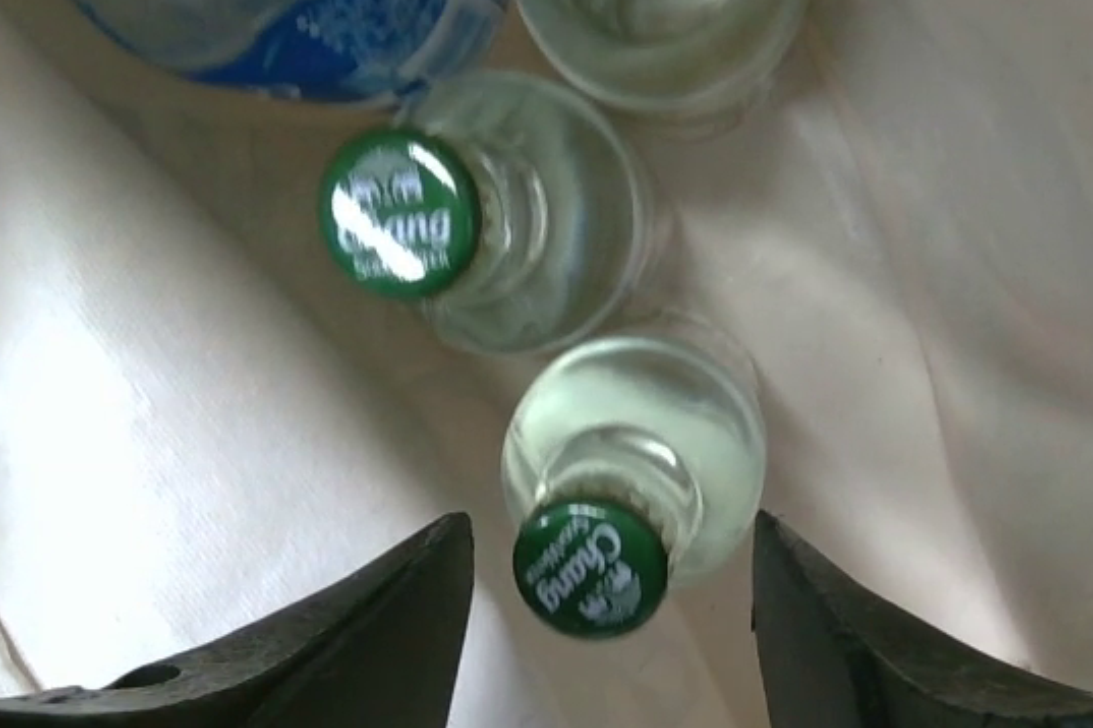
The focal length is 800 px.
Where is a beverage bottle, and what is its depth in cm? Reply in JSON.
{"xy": [357, 27], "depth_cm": 13.5}
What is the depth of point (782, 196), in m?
0.27
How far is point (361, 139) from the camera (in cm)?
12.2
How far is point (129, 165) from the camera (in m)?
0.13
